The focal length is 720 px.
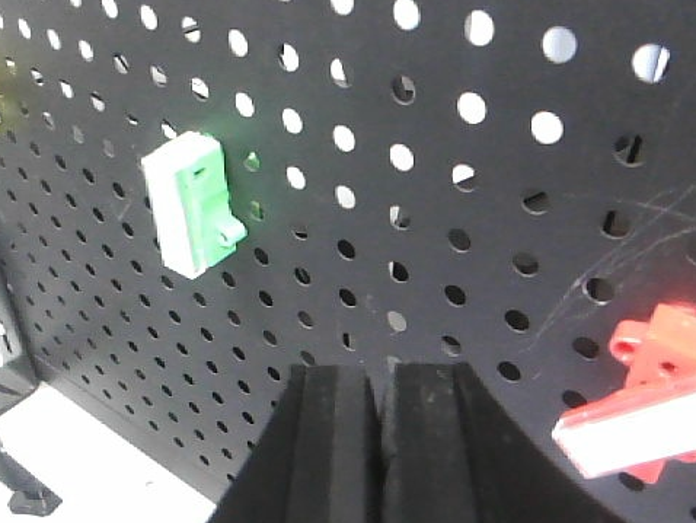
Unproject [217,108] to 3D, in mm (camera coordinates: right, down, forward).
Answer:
(-37, -43, 202)

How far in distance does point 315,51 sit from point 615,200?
0.078m

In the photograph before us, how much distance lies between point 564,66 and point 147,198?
6.26 inches

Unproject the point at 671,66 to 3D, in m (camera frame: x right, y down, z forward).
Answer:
(0.058, -0.035, 0.125)

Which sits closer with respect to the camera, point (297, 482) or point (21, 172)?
point (297, 482)

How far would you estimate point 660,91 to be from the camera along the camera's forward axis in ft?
0.423

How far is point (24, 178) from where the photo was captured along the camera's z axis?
296 mm

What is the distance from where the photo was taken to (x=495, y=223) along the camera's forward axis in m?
0.165

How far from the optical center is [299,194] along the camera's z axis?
0.201 metres

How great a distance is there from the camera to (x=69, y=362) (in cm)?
35.7

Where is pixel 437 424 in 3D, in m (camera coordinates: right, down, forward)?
(0.011, 0.020, 0.091)

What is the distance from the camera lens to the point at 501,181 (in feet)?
0.518

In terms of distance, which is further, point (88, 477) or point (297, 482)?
point (88, 477)

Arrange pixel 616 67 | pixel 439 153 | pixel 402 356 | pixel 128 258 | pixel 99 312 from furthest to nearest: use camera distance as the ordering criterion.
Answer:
pixel 99 312 → pixel 128 258 → pixel 402 356 → pixel 439 153 → pixel 616 67

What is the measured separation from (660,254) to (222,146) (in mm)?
121

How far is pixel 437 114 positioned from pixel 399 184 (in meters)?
0.023

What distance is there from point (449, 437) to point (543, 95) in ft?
0.267

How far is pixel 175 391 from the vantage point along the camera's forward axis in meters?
0.303

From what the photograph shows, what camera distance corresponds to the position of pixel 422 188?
0.566 ft

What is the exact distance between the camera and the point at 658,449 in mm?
148

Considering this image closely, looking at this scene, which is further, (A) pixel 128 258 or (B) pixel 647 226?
(A) pixel 128 258

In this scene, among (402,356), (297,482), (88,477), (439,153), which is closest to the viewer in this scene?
(297,482)

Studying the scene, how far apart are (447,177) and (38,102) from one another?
0.165 metres
